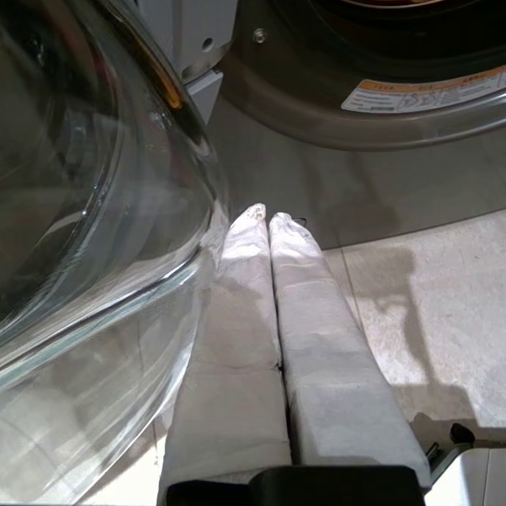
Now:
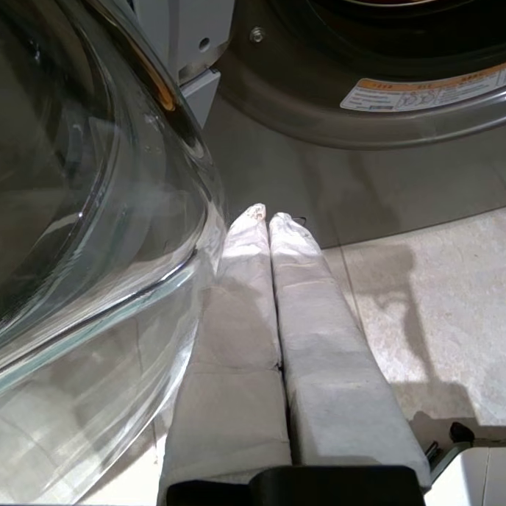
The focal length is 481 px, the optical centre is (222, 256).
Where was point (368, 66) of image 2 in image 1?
[369, 67]
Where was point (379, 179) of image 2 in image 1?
[380, 180]
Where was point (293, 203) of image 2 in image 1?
[294, 204]
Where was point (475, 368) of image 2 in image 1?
[475, 369]
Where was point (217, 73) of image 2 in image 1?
[219, 74]
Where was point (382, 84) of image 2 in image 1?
[384, 85]
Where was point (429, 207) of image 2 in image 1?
[430, 208]
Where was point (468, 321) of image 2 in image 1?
[468, 323]
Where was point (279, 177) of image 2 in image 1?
[279, 178]
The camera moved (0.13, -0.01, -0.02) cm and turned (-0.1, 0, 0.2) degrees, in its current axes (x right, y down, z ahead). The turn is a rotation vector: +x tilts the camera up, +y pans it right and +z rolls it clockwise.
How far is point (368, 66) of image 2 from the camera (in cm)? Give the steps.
In image 1: (369, 67)
Lens distortion: small
Without the rotation = (369, 67) rotated by (0.1, 0, -0.2) degrees = (368, 66)
Shift in x = 368 - 368 = 0 px, too small to triangulate
Depth by eye ≈ 42.8 cm
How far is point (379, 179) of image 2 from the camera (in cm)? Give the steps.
In image 1: (380, 180)
Lens distortion: small
Without the rotation = (380, 180) rotated by (0.1, 0, -0.2) degrees = (380, 179)
Shift in x = 380 - 379 = 1 px, too small to triangulate
Depth by eye ≈ 56.8 cm
